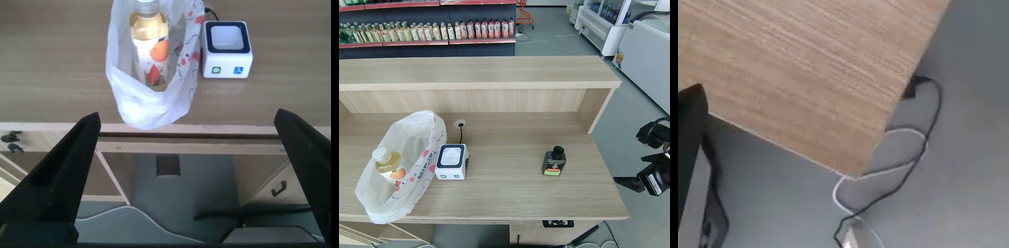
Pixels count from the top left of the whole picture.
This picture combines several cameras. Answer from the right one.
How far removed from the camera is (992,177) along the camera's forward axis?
44.24 inches

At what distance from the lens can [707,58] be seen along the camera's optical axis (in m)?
0.280

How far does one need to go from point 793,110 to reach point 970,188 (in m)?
0.925

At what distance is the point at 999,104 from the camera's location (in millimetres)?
1097

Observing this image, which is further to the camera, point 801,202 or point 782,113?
point 801,202

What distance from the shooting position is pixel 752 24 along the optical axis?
281 mm

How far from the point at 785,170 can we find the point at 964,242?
0.531m

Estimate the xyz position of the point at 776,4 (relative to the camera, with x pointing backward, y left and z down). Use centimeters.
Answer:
(-28.1, 4.6, -8.3)

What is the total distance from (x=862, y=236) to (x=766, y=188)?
11.19 inches

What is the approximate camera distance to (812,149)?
0.302 meters

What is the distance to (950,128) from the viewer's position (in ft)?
3.551

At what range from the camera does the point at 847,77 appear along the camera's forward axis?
0.972 ft

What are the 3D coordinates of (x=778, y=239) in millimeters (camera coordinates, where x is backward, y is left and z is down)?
(-1072, 169, 304)

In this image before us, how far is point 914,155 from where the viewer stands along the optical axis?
3.529 feet

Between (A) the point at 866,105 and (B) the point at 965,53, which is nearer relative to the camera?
(A) the point at 866,105

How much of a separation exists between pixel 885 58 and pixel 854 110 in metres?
0.045

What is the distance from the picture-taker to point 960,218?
1.125 meters

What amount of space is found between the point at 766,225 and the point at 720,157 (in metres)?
0.217

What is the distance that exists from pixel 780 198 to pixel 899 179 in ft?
1.032

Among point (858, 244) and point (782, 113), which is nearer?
point (782, 113)

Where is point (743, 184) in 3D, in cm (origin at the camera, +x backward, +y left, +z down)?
(-103.8, 25.3, 15.5)
